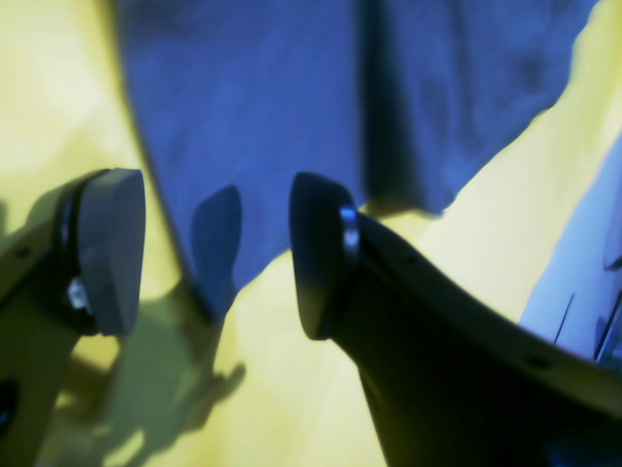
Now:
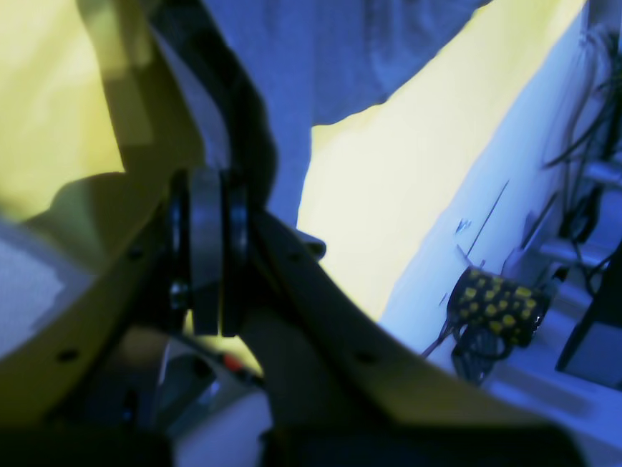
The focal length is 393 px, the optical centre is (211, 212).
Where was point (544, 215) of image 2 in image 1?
[613, 317]
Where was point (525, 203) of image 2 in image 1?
[593, 310]
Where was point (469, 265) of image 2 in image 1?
hidden
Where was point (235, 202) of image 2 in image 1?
moved
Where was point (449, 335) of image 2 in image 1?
out of view
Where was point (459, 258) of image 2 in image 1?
hidden
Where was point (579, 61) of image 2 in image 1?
out of view
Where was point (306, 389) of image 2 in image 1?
on the gripper
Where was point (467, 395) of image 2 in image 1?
on the gripper
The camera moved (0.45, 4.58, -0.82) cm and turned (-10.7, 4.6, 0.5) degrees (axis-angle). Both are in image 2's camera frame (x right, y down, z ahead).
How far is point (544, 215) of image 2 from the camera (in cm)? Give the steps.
In image 1: (613, 317)
Lens distortion: too large to triangulate
Depth by eye ≈ 84.6 cm
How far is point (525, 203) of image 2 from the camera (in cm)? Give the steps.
In image 1: (593, 310)
Lens distortion: too large to triangulate
Depth by eye ≈ 71.0 cm
